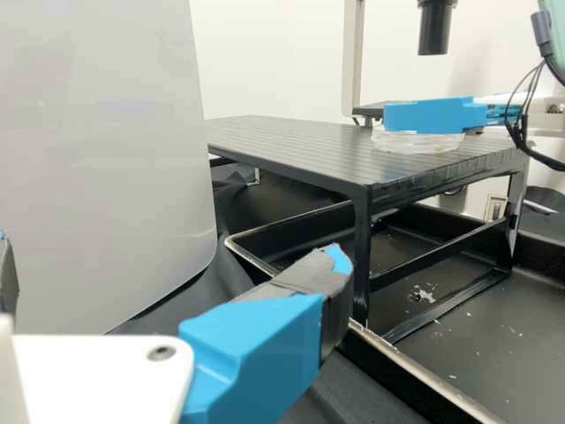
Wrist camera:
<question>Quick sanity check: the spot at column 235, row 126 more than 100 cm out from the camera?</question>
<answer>nope</answer>
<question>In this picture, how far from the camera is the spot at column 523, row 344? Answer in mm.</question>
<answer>343 mm</answer>
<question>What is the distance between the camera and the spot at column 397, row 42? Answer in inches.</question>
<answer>34.9 in</answer>
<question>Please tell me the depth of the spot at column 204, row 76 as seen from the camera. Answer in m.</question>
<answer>1.010 m</answer>
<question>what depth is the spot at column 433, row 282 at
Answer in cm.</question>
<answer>44.3 cm</answer>
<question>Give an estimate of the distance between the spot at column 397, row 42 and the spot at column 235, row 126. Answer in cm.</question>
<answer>47.9 cm</answer>
